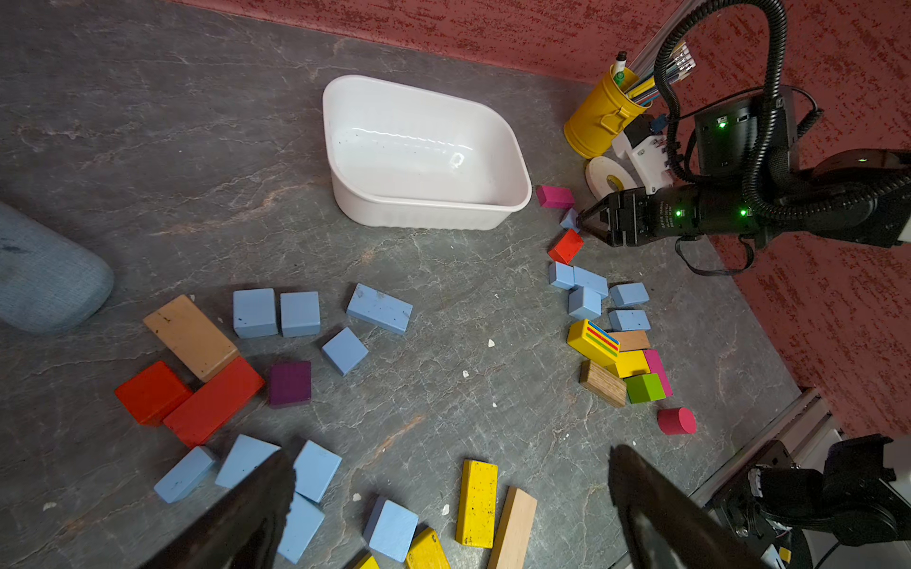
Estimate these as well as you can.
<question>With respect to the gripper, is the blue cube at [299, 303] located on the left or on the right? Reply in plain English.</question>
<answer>The blue cube at [299, 303] lies to the gripper's left.</answer>
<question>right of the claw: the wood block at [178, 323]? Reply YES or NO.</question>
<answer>NO</answer>
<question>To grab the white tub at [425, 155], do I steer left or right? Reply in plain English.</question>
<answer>Relative to the end effector, the white tub at [425, 155] falls on the left.</answer>
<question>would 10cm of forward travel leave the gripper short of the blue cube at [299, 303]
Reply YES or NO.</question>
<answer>YES</answer>
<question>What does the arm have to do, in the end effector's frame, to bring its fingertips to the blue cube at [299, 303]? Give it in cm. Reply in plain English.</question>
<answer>The hand-frame displacement from the fingertips to the blue cube at [299, 303] is 13.2cm to the left, 5.3cm down and 17.8cm forward.</answer>
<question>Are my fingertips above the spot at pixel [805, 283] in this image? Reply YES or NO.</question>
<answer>NO.</answer>
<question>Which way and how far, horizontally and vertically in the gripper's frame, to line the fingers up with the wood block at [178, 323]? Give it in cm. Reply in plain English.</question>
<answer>To line the gripper up with the wood block at [178, 323] in its own frame, it should move 20.4cm to the left and 4.5cm down.</answer>
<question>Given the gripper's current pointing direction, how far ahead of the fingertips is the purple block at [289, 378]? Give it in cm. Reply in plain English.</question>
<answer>For the fingertips to be even with the purple block at [289, 378], the arm must advance 13.1cm.</answer>
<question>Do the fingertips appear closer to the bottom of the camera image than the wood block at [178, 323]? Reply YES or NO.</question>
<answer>YES.</answer>
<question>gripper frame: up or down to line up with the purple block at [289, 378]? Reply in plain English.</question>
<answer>To aim directly at the purple block at [289, 378], the end effector must shift, in its own frame, down.</answer>
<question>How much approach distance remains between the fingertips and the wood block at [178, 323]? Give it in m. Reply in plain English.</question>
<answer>The remaining forward travel before the fingers are even with the wood block at [178, 323] is 0.138m.</answer>
